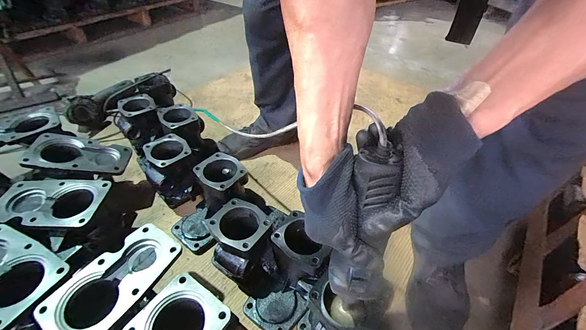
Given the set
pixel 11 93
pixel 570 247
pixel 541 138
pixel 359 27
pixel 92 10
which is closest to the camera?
pixel 359 27

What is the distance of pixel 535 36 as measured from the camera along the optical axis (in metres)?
0.220

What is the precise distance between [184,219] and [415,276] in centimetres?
50.2

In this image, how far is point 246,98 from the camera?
103.5cm

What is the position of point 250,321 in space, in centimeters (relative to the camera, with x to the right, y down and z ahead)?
(-7.6, 28.4, 50.1)

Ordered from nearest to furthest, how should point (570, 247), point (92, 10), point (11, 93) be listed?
point (570, 247) < point (11, 93) < point (92, 10)

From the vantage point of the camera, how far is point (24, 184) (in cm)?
55.3

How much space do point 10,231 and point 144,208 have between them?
0.230 metres

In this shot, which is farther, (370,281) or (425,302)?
(425,302)

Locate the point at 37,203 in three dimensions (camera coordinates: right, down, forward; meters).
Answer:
(-0.493, 0.074, 0.535)

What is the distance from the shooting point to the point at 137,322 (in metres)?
0.383

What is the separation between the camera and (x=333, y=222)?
0.902ft

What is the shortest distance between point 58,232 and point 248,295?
0.363m

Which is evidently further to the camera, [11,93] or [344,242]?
[11,93]

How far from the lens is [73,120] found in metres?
0.840

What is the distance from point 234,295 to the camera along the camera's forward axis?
1.749 ft

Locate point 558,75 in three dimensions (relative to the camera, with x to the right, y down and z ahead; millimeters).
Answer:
(204, -69, 213)

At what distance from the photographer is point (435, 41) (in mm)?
1574

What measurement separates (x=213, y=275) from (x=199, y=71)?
3.125 feet

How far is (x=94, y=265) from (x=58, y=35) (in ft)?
4.245

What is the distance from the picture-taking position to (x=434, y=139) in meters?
0.238

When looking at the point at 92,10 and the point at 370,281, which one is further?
the point at 92,10

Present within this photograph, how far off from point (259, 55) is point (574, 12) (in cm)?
43.1
